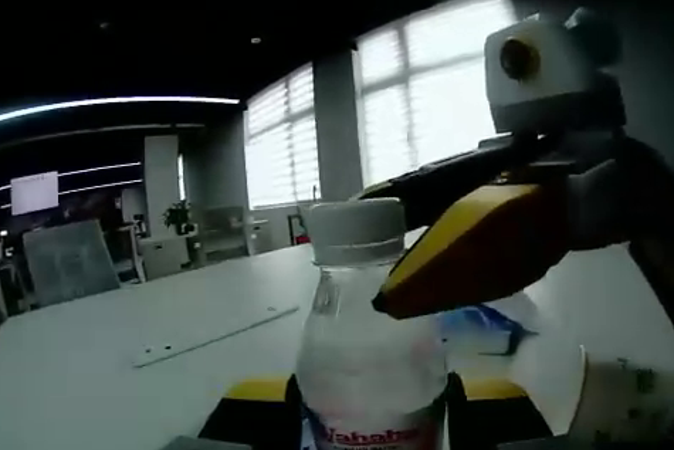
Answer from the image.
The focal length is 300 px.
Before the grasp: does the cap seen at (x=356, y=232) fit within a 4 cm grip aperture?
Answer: yes
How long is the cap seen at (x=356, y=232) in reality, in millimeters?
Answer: 29 mm
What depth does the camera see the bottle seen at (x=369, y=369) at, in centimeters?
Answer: 8.0 cm
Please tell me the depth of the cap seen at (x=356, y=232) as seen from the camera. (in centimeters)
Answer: 8.2 cm
